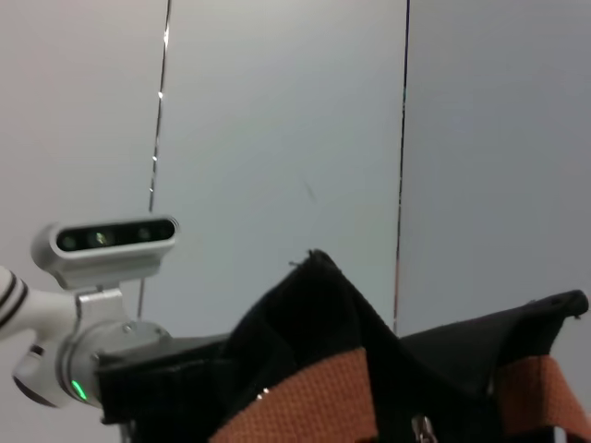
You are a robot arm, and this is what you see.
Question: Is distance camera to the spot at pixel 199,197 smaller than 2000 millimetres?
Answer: yes

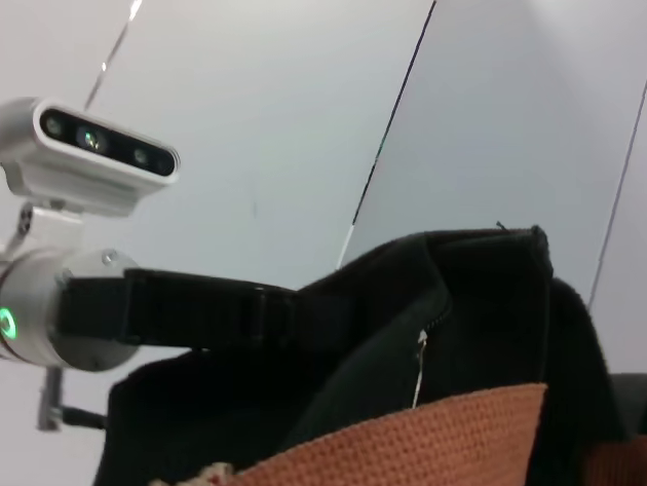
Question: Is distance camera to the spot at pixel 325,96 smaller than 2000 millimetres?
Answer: yes

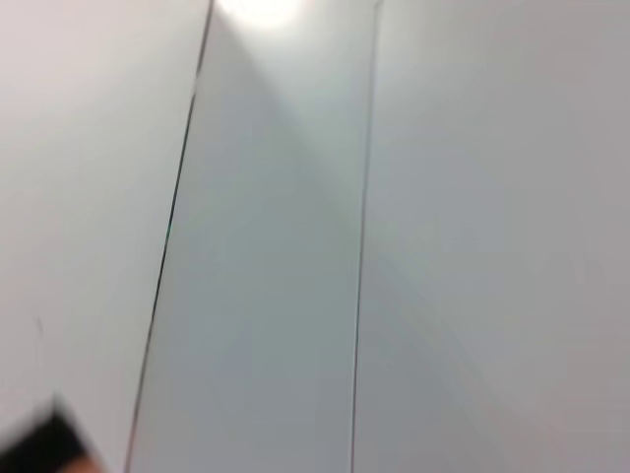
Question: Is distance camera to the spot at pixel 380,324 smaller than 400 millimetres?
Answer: no

